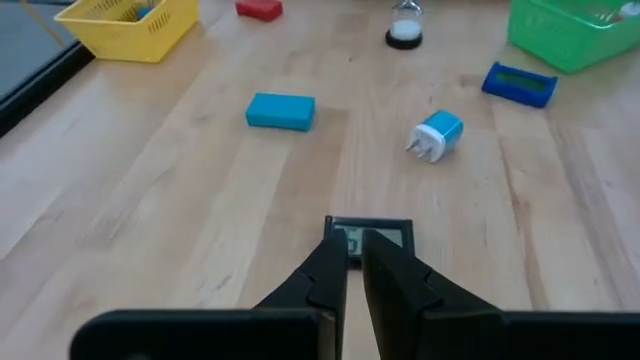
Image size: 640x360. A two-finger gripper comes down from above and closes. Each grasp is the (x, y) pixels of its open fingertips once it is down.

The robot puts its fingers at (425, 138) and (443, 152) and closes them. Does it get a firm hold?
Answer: No

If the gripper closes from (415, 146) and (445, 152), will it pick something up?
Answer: No

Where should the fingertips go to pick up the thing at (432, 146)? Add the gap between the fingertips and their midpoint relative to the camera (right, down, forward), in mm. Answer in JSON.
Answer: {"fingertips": [[420, 117], [446, 177]], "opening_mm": 74, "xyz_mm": [96, -34, 282]}

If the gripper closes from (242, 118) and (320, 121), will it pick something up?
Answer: Yes

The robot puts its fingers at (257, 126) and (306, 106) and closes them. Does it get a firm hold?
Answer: No

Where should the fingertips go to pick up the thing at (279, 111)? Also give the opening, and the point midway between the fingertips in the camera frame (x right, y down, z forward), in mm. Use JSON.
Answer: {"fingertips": [[240, 118], [322, 110]], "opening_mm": 82, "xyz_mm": [-40, -68, 322]}

